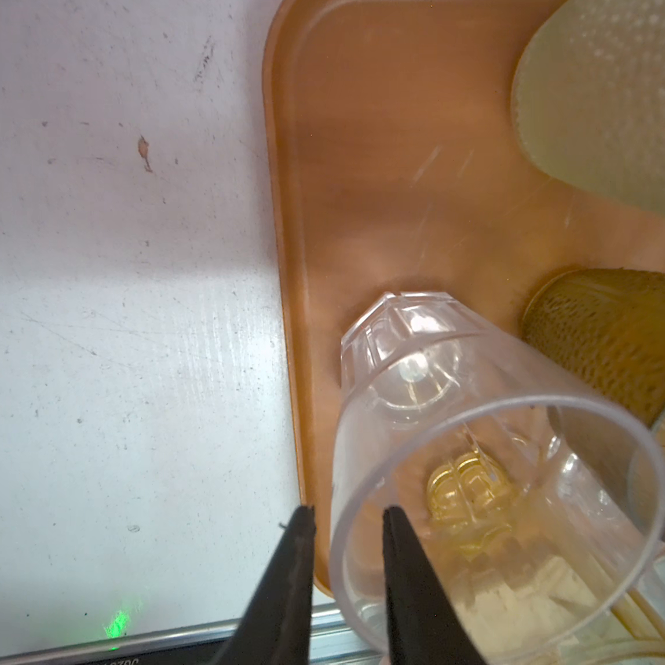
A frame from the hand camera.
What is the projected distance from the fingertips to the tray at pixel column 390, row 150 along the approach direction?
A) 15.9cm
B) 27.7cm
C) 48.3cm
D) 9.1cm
D
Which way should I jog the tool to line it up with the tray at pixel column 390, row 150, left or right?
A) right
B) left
A
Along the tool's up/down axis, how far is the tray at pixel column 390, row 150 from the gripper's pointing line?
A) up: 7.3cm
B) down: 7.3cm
A
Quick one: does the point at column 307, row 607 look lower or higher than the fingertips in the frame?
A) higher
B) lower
B
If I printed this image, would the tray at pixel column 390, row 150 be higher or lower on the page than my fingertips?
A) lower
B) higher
B
